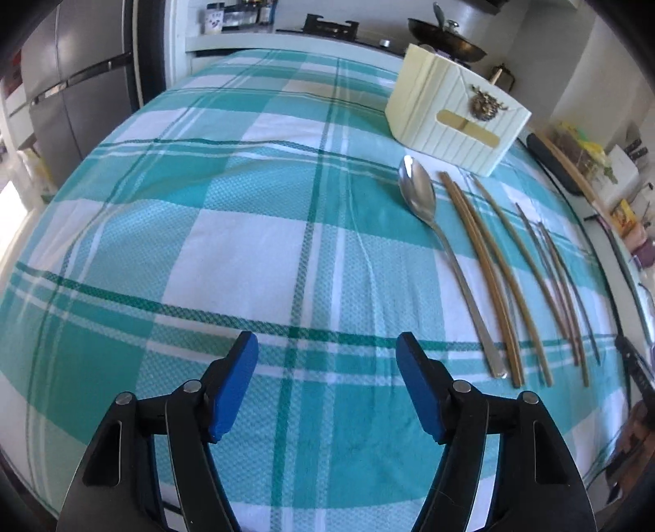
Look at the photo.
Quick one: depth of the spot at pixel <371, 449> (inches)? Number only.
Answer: 4.1
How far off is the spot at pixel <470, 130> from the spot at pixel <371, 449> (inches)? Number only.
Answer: 12.8
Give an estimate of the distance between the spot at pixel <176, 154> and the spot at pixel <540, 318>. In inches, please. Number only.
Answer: 14.9
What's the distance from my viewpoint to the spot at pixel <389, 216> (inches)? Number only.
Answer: 7.7
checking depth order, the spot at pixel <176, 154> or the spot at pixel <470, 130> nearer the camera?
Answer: spot at pixel <176, 154>
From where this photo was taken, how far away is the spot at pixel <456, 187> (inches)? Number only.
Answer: 9.4
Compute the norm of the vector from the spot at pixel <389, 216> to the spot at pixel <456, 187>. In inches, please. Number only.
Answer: 4.5
